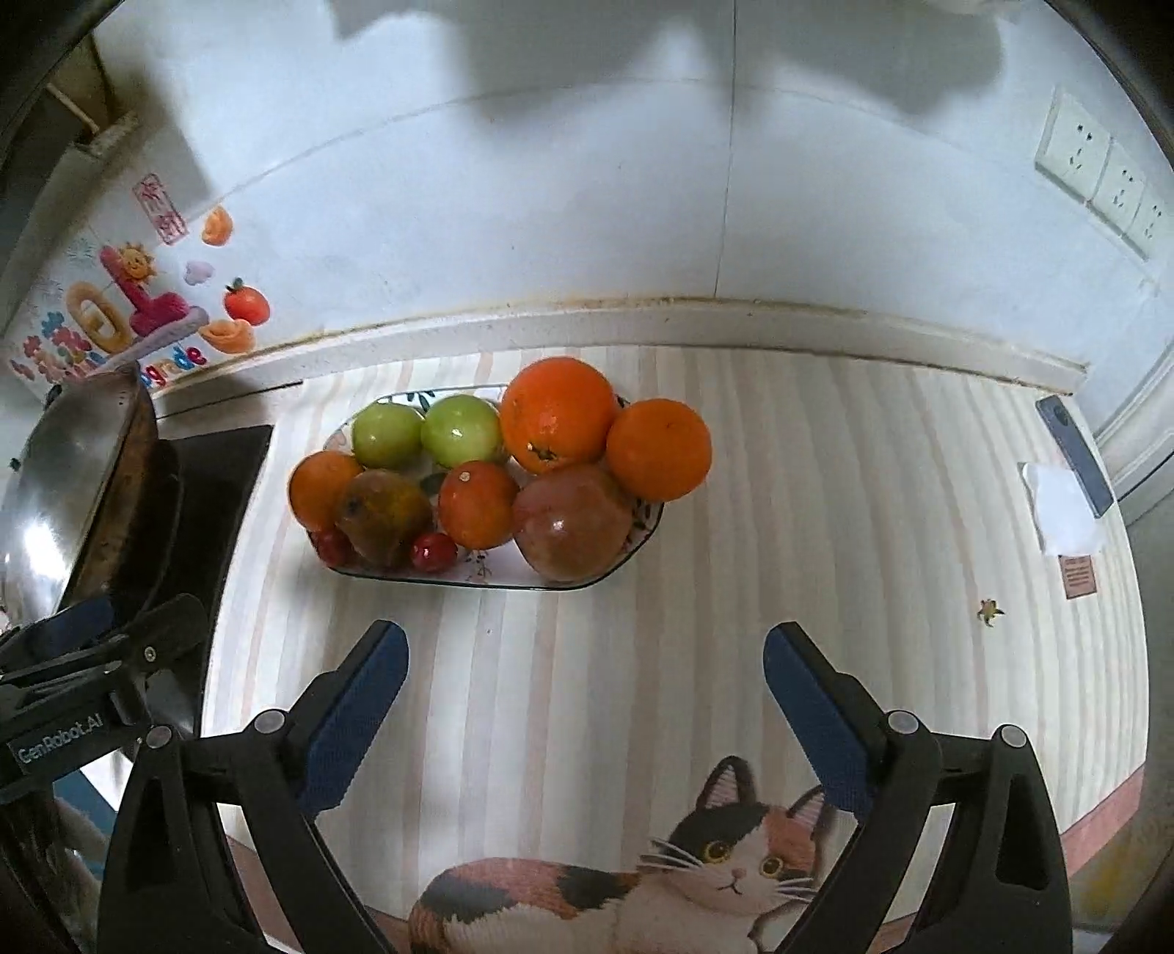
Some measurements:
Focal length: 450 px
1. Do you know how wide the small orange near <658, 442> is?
59 mm
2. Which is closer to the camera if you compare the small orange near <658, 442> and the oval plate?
The small orange
